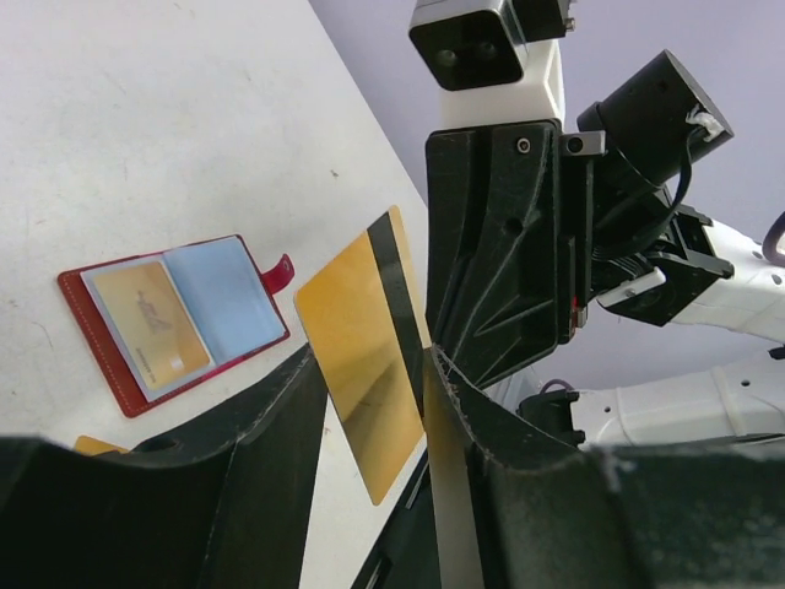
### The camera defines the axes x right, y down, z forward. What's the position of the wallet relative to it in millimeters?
(-159, 13, 347)

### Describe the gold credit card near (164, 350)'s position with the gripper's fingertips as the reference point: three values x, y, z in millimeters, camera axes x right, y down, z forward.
(-152, 18, 185)

